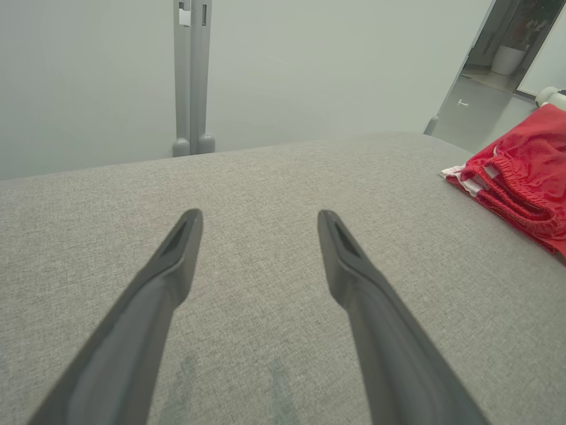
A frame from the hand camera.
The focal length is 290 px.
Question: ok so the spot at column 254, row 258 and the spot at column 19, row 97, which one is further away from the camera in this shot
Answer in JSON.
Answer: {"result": "spot at column 19, row 97"}

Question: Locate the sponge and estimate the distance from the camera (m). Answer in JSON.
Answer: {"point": null, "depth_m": null}

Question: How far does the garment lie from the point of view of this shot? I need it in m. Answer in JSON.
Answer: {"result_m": 0.344}

